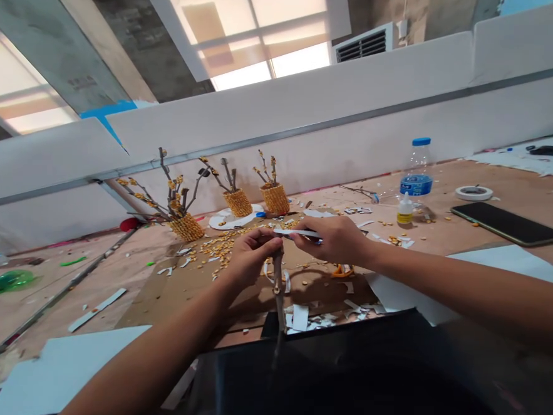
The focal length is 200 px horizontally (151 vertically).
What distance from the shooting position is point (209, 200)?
837 millimetres

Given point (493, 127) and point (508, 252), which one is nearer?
point (508, 252)

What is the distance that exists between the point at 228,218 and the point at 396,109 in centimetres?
79.5

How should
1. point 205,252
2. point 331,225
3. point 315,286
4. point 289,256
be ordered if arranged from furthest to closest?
1. point 205,252
2. point 289,256
3. point 315,286
4. point 331,225

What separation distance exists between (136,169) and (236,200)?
0.422m

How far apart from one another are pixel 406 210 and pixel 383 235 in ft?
0.312

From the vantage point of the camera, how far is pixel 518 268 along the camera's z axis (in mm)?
271

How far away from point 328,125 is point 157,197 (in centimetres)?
75.2

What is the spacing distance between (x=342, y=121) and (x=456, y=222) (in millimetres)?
550

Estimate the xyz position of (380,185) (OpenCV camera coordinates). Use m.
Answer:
(0.388, -0.111, 0.729)

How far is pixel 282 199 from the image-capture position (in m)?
0.636

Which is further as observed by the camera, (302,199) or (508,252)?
(302,199)

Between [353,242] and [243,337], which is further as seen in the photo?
[243,337]

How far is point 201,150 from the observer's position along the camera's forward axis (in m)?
0.727

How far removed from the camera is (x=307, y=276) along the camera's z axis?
384 mm

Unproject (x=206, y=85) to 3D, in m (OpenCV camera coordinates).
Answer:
(-1.237, -2.851, 3.597)

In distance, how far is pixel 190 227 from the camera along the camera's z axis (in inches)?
24.48

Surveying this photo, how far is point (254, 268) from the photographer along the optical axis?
0.315 m

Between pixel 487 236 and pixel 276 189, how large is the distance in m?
0.511

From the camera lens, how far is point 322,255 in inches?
11.46

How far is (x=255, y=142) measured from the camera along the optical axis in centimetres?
72.1

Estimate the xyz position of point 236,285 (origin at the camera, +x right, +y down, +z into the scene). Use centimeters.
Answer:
(-6.3, 16.6, 31.1)

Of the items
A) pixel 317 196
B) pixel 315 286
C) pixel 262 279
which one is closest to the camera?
pixel 315 286
